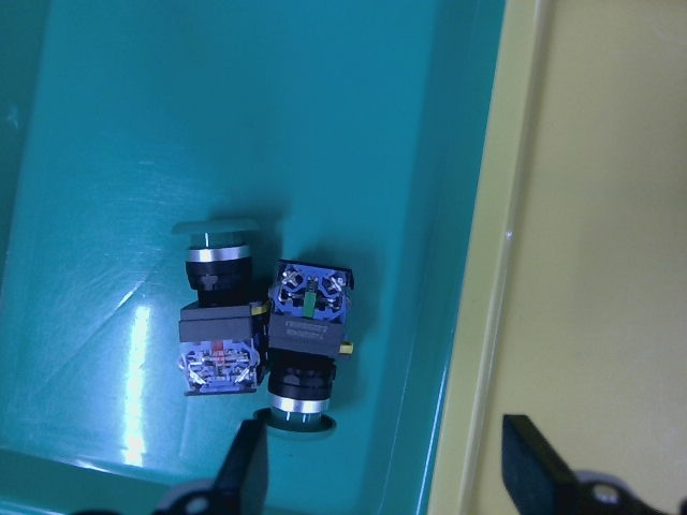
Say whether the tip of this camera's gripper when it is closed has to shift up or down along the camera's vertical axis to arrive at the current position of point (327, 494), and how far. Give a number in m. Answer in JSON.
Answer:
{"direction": "down", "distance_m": 0.060}

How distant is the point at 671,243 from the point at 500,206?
0.305 ft

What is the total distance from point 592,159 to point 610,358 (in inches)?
3.75

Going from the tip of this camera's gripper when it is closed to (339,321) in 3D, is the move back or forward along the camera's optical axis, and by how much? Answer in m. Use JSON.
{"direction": "forward", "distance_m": 0.056}

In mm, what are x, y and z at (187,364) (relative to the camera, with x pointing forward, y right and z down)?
(215, -68, 46)

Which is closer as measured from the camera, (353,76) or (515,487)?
(515,487)

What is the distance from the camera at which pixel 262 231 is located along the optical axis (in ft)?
0.799

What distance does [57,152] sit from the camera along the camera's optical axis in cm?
24.6

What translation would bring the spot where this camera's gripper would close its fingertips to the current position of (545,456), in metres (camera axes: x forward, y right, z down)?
(-0.032, 0.040, -0.007)

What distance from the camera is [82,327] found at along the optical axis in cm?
25.0

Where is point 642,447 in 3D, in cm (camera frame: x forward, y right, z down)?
(24.0, 14.3, 9.2)

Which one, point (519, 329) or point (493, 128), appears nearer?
point (493, 128)

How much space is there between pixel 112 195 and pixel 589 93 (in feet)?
0.767

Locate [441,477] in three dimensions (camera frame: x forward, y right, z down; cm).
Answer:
(22.0, 4.2, 9.7)

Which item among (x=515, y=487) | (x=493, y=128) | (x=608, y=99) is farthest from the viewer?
(x=608, y=99)

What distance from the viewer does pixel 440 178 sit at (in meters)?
0.238

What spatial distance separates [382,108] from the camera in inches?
9.37

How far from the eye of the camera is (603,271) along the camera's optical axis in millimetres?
236

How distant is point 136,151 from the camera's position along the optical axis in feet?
0.802

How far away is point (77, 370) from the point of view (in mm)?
251

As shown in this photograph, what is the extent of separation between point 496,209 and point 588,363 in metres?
0.094

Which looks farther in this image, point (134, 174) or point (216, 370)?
point (134, 174)

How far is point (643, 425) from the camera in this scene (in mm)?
239

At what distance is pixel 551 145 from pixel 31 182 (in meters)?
0.253

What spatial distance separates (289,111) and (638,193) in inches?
6.65

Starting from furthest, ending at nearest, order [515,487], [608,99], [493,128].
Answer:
1. [608,99]
2. [493,128]
3. [515,487]

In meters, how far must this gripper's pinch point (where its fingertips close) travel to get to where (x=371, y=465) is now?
0.097
